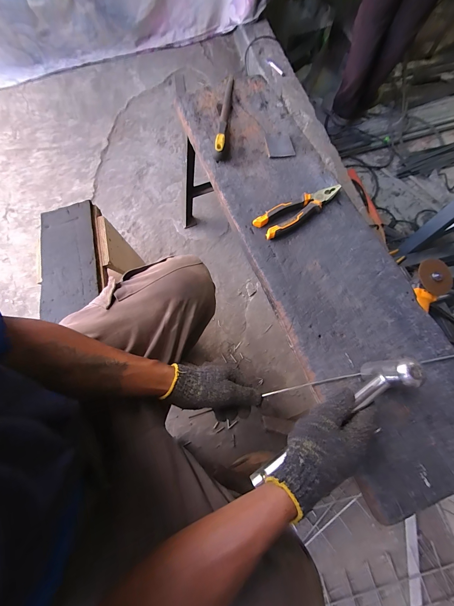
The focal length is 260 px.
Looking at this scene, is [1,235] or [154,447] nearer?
[154,447]

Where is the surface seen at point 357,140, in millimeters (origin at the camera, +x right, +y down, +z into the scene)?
(749, -934, 1510)

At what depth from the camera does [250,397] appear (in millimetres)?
409

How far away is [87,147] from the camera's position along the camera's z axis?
1168 millimetres

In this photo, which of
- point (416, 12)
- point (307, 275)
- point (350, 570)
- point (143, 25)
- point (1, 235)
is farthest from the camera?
point (143, 25)

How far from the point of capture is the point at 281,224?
0.50 meters

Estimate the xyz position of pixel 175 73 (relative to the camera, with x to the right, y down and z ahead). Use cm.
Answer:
(-25.7, -114.2, 131.0)

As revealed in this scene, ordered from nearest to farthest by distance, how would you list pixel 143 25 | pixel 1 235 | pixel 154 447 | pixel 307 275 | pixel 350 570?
1. pixel 154 447
2. pixel 307 275
3. pixel 350 570
4. pixel 1 235
5. pixel 143 25

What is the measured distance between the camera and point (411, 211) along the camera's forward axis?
1379 mm

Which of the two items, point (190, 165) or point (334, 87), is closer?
point (190, 165)

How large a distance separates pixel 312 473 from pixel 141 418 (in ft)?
0.77

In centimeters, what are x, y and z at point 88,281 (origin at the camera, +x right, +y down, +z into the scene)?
(-31.6, -4.9, 59.7)

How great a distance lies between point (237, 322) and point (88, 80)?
56.35 inches

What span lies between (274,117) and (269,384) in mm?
717

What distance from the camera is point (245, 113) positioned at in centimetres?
64.4

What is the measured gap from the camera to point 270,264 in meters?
0.50

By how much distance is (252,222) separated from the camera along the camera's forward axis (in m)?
0.52

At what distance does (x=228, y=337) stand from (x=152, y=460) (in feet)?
1.72

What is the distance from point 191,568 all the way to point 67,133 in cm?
157.0

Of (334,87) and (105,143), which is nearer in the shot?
(105,143)

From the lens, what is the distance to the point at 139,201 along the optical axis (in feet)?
3.50

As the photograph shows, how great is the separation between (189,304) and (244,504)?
260 mm

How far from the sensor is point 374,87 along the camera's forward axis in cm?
143.5
